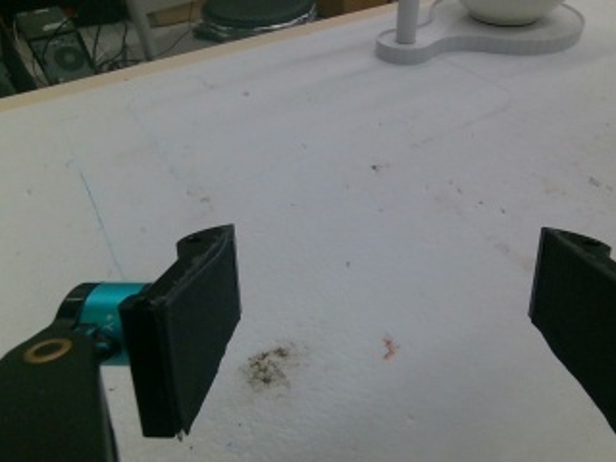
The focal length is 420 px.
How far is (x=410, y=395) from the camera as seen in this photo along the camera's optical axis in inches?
6.85

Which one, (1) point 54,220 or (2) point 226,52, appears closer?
(1) point 54,220

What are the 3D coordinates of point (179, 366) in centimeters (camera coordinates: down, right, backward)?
(2.3, -2.2, -7.4)

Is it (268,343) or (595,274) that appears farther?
(268,343)

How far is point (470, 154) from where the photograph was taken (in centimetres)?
30.0

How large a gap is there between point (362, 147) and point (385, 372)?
0.18m

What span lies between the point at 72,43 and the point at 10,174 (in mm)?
1385

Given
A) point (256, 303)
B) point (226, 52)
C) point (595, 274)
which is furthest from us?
point (226, 52)

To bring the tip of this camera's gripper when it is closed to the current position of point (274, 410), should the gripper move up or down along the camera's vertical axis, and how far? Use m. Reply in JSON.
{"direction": "down", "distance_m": 0.067}

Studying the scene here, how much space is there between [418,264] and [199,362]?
167 mm

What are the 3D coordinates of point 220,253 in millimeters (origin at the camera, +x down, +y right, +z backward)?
(5, -19, -93)

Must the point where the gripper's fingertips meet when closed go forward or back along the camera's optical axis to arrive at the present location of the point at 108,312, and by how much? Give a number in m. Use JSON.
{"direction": "back", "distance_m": 0.032}

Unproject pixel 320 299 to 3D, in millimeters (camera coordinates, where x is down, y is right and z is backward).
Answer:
(35, 7, -214)

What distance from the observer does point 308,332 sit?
0.659 ft

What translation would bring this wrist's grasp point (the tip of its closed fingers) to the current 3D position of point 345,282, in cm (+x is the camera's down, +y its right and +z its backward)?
(2.0, 0.1, -10.9)

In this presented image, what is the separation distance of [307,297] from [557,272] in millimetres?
141

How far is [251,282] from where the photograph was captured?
0.742ft

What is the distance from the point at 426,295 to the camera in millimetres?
211

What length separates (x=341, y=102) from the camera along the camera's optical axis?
0.37 metres

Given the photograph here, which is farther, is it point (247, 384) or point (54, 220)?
point (54, 220)

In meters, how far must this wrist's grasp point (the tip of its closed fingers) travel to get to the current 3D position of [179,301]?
0.06

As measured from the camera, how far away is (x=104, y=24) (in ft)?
6.56

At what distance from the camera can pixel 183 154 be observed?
0.32 m

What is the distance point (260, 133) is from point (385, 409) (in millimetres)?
234

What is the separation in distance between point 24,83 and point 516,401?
168.7 centimetres

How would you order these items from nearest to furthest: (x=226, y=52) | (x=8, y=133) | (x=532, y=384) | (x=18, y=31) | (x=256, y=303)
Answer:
(x=532, y=384) → (x=256, y=303) → (x=8, y=133) → (x=226, y=52) → (x=18, y=31)

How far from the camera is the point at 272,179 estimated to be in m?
0.29
